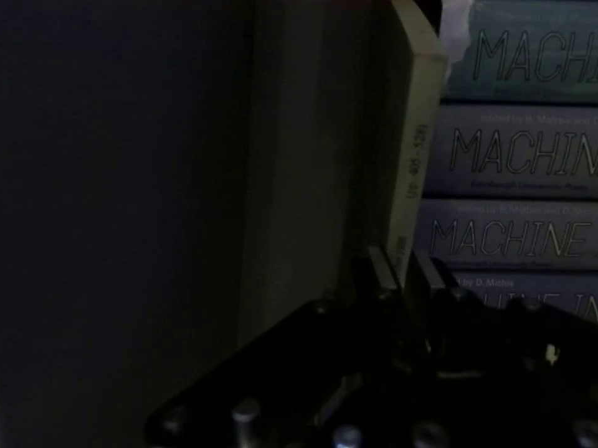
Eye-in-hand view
Depth to the upright books at 552,149, please. In mm, please. Format: JSON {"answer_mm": 186}
Please report the distance between the lens and point 300,261. In mm, please. Format: JSON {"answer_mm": 393}
Guess how far point 31,300 is from the lens. In mm, please. Format: JSON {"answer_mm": 83}
Guess how far point 47,158 is from the lens. In mm, please. Format: JSON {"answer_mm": 82}
What distance separates point 31,300 from the upright books at 552,149? In mm, please. Format: JSON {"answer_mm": 199}
Which one is more distant from the lens: point 534,217 or point 331,42? Format: JSON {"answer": "point 331,42"}
is point 525,139 behind point 68,340 depth-wise
Format: JSON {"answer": true}
